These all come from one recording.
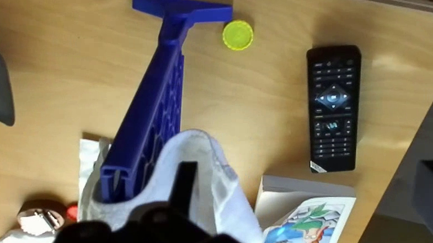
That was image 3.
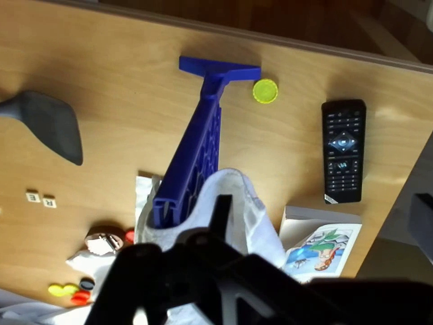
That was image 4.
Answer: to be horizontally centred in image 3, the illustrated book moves left.
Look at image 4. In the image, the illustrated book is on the right.
